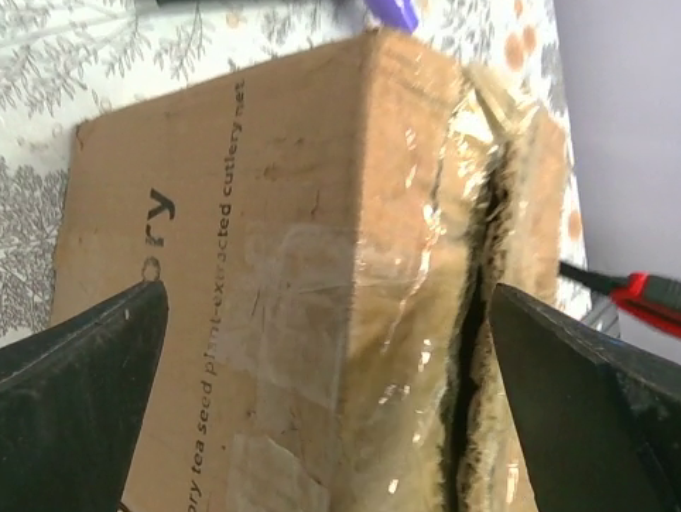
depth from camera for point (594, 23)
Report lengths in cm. 66.5 cm.
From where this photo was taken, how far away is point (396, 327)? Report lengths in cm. That's 14.4 cm.
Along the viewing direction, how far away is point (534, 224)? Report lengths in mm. Point (534, 224) sits about 186 mm away.
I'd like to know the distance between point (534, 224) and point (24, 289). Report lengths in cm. My estimate is 24.3 cm.
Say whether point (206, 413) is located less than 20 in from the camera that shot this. yes
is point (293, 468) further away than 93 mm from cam yes
